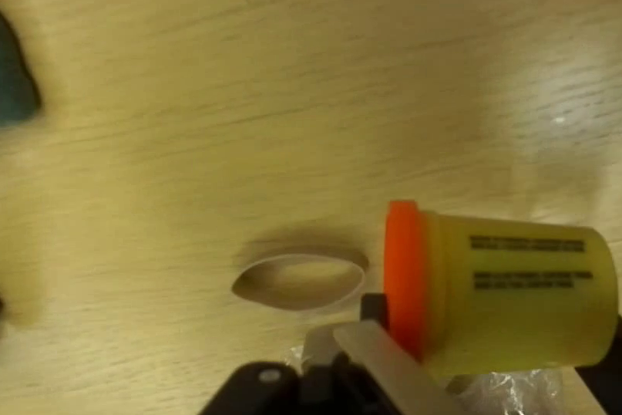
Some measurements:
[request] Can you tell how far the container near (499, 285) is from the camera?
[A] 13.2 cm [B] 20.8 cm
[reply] [A]
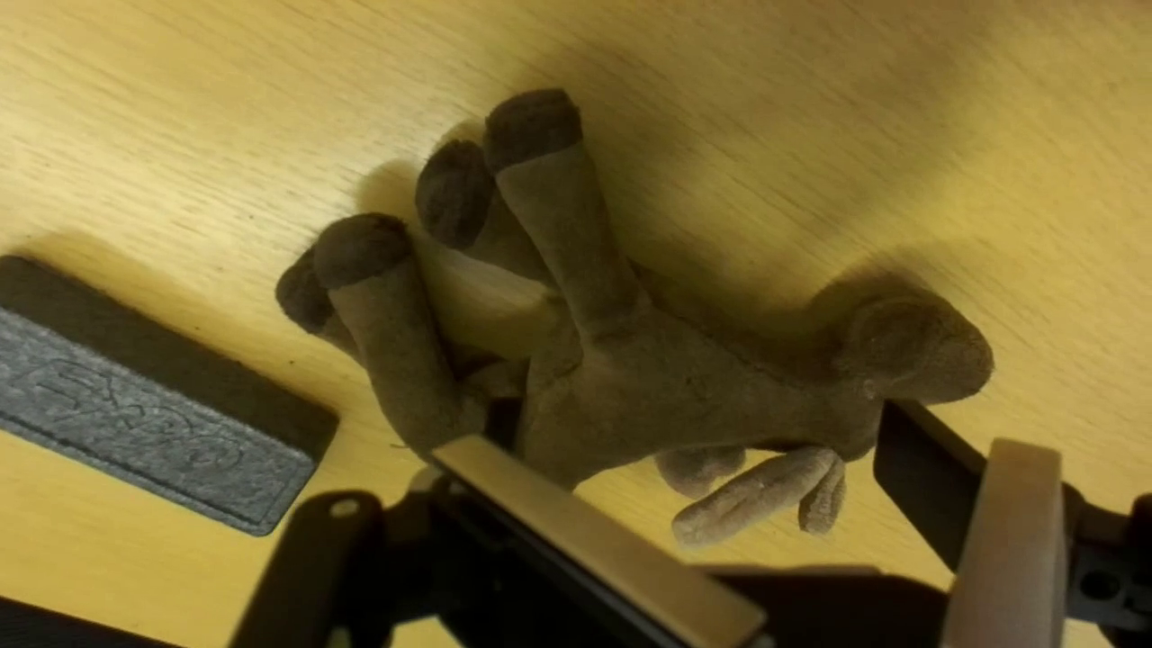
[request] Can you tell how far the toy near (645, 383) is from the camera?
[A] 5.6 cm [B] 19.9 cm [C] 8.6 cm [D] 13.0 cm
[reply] [B]
